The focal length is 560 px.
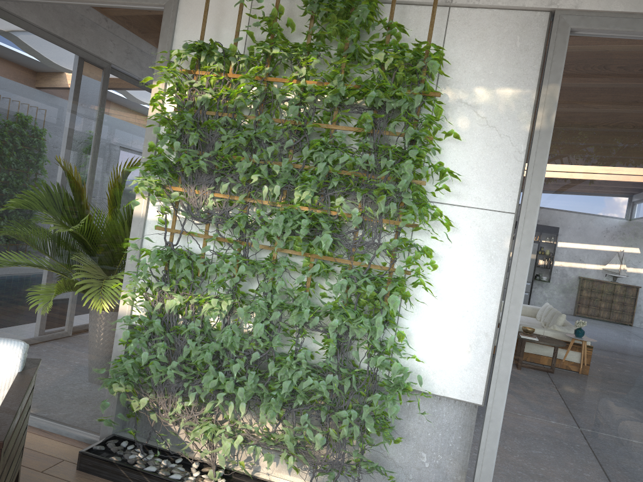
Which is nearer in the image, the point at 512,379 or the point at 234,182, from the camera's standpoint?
the point at 512,379

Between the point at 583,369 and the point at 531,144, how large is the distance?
3.56ft

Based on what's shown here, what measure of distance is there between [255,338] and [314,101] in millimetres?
1238

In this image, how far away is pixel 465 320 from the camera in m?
2.72

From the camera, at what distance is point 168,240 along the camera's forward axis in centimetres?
316

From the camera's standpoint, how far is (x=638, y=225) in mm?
2540

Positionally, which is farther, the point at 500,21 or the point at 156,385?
the point at 156,385

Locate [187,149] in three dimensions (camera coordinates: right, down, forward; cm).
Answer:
(-70, -47, 289)

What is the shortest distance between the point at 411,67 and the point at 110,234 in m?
1.96

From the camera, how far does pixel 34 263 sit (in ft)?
11.2

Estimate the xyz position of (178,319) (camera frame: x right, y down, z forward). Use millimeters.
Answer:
(-804, 440, 3133)

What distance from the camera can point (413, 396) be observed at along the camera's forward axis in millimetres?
2728

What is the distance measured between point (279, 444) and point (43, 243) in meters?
1.89

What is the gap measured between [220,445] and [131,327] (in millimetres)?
870

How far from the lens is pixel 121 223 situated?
3.26 meters

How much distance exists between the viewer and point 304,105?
2.86 m

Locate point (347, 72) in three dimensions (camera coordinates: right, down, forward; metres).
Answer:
(0.13, -0.83, 2.74)

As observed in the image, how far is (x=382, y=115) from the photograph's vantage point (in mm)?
2646

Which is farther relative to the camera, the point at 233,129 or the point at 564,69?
the point at 233,129

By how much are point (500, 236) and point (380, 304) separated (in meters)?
0.66

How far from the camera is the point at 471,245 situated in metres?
2.71
